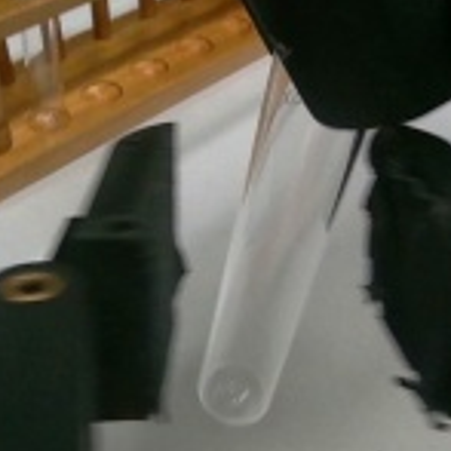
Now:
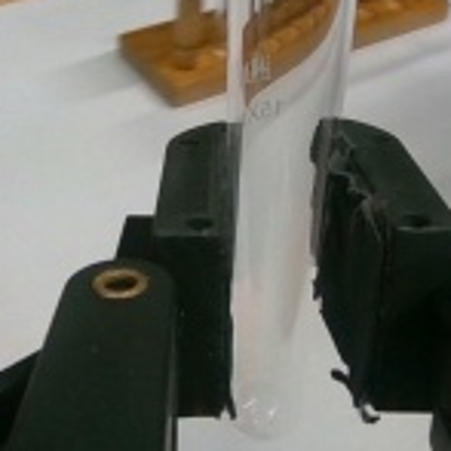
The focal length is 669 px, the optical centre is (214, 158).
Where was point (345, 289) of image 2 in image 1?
on the gripper
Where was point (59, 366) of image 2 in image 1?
on the gripper
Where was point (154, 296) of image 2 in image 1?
on the gripper
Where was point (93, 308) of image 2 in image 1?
on the gripper
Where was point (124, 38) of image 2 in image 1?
out of view
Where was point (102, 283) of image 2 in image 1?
on the gripper
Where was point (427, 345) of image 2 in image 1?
on the gripper
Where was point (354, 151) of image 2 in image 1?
on the gripper
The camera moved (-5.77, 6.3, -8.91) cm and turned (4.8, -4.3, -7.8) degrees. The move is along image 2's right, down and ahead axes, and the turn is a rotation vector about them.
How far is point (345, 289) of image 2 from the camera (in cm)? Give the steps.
Match in image 1: it moves with the camera, so can't triangulate
Estimated depth ≈ 8.6 cm
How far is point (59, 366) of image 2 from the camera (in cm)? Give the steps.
Match in image 1: it moves with the camera, so can't triangulate
Estimated depth ≈ 5.9 cm
